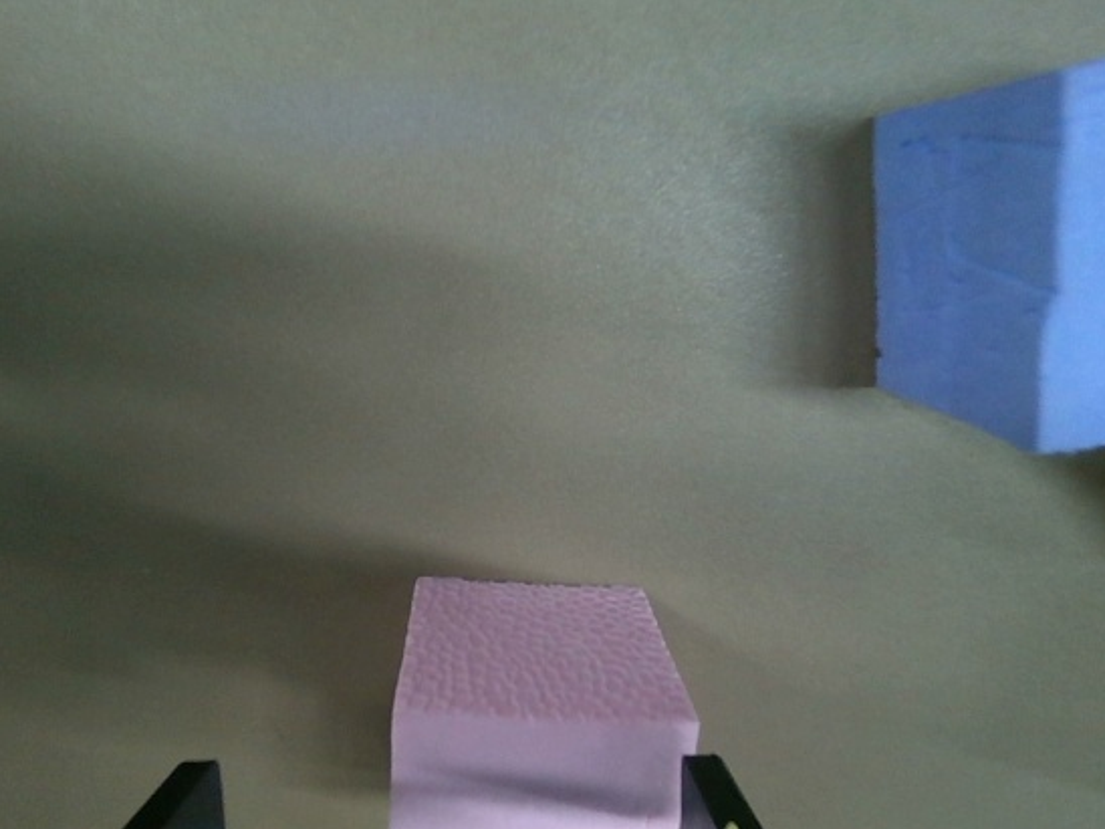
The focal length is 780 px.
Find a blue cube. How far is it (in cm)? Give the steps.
Location: (1015, 261)
Endpoints: (1009, 83), (1009, 440)
Apparent span = 440 − 83 = 357 px
Real span ≈ 6.1 cm
Depth = focal length × real span / apparent span = 780 × 6.1 / 357 = 13.3 cm
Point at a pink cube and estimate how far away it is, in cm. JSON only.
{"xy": [531, 771], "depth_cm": 15.1}
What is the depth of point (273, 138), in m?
0.169
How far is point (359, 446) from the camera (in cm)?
19.1
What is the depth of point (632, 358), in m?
0.186
